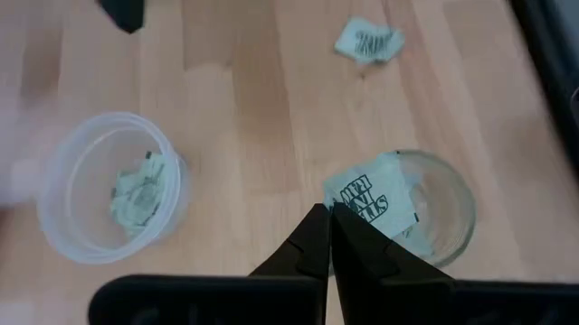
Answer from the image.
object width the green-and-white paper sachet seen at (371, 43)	5.0 centimetres
